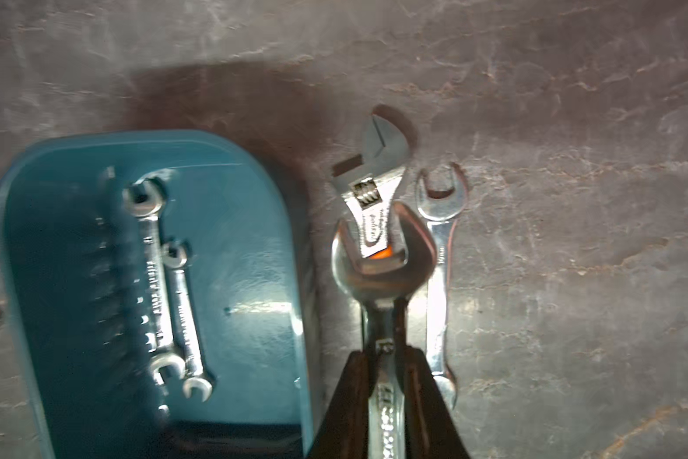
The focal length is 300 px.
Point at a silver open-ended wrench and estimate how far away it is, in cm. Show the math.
Pixel: (142, 200)
Edge pixels: (141, 182), (169, 367)
Size in the image = sqrt((169 - 141)^2 + (367 - 182)^2) = 187 px
Physical size: about 13.7 cm
Distance from the camera = focal length * physical size / size in the image = 300 * 13.7 / 187 = 22.0 cm
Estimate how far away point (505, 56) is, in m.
0.192
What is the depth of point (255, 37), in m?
0.201
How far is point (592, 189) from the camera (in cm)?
19.9
